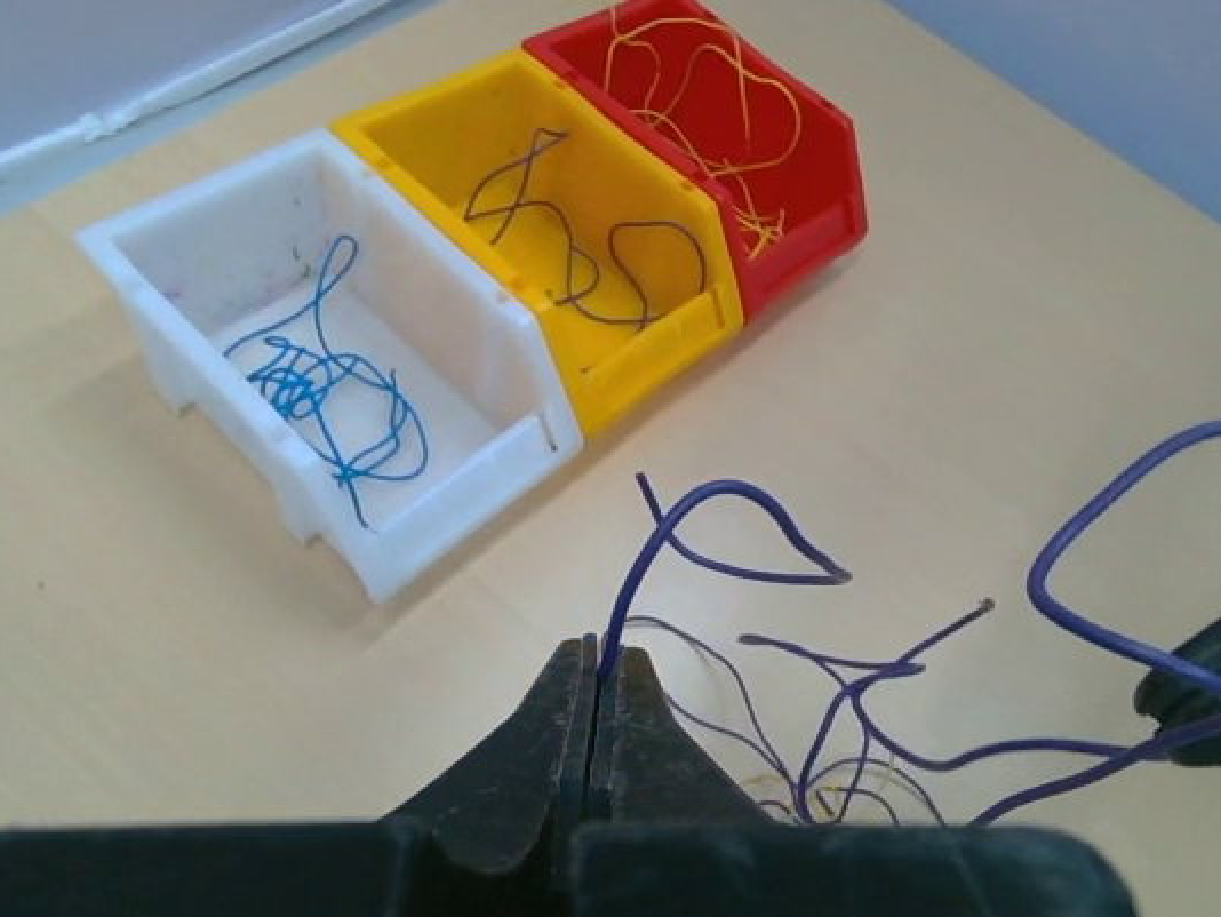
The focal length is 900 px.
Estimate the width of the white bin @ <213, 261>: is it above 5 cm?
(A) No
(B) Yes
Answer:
B
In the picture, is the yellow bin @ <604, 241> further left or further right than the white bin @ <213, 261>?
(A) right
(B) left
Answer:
A
